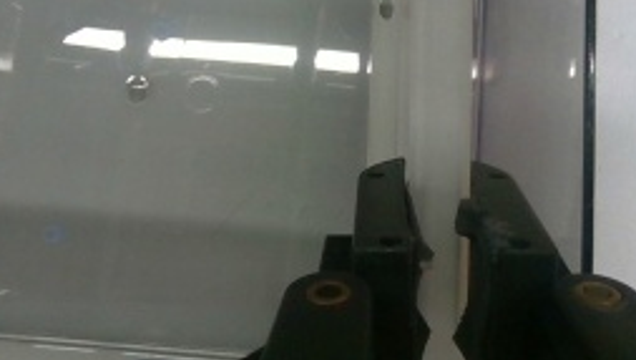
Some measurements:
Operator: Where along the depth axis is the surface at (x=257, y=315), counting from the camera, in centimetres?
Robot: 17.7 cm.
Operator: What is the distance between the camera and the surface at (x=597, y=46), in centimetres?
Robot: 17.3 cm.
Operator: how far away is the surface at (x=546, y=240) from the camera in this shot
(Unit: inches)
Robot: 3.0 in.
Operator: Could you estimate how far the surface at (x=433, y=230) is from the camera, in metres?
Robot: 0.089 m.
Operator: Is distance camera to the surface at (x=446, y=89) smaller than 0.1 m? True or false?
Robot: True.
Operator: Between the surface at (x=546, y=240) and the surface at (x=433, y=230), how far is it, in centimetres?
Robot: 1.9 cm.
